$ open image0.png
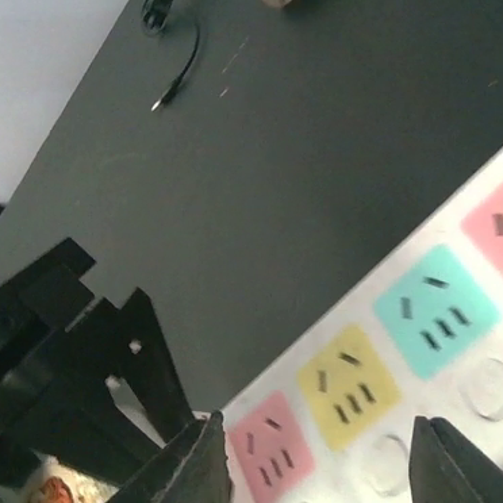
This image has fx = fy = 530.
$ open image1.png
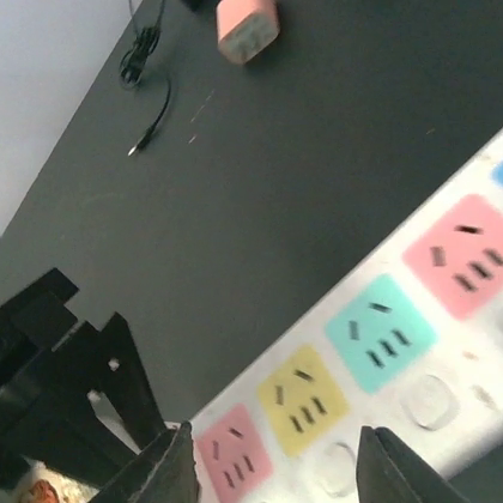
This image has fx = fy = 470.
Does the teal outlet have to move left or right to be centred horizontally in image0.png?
left
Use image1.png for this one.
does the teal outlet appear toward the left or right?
right
